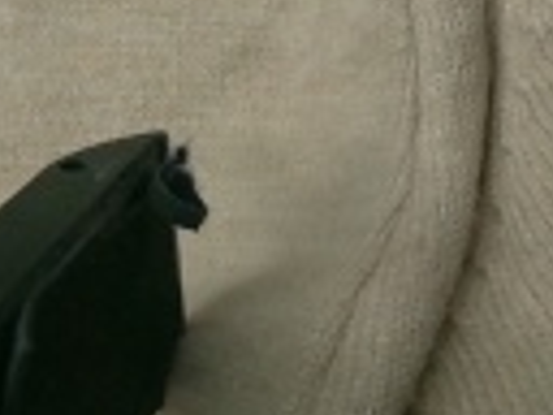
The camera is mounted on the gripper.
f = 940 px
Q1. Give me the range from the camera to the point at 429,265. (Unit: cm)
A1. 9.1 cm

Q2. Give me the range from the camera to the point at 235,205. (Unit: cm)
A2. 11.8 cm

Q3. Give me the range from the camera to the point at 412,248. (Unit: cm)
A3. 9.2 cm

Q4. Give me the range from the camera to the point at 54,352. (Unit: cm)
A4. 7.3 cm

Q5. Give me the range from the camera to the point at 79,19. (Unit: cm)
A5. 13.1 cm

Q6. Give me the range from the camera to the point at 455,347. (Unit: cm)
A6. 9.1 cm

